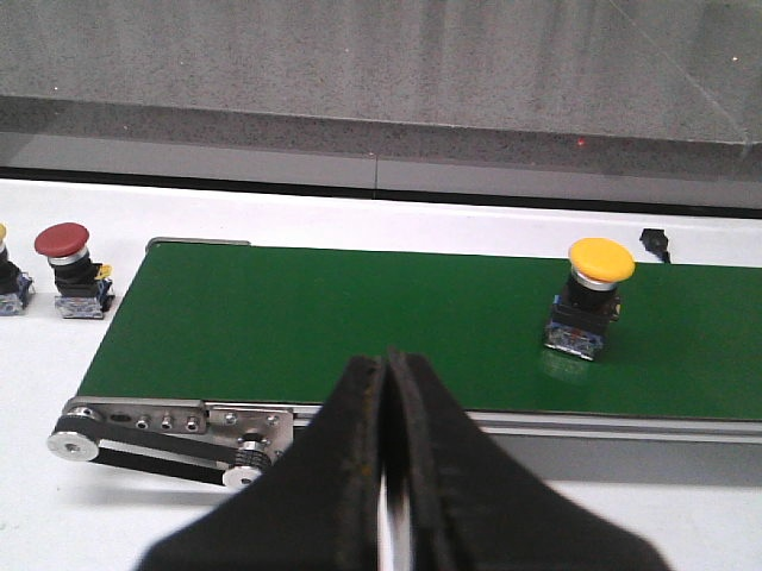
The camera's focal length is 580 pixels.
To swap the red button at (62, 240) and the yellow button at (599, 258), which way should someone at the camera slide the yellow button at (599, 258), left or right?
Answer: Left
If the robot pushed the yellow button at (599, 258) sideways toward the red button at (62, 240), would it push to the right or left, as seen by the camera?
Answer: Left
